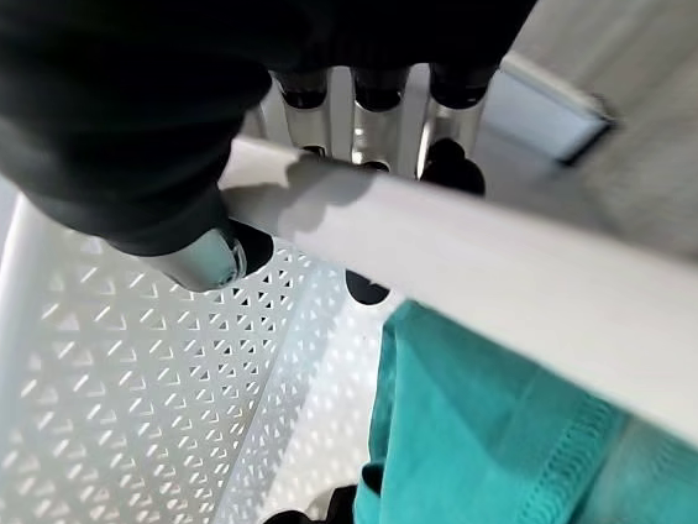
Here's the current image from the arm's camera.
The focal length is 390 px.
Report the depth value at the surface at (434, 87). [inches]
3.7in.
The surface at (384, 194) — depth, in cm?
Maybe 7.1cm.
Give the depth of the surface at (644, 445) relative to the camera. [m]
Maybe 0.073m.
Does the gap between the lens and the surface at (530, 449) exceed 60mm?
Yes.
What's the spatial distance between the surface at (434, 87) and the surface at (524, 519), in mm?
It comes to 96mm.
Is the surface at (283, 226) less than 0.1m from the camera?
Yes.
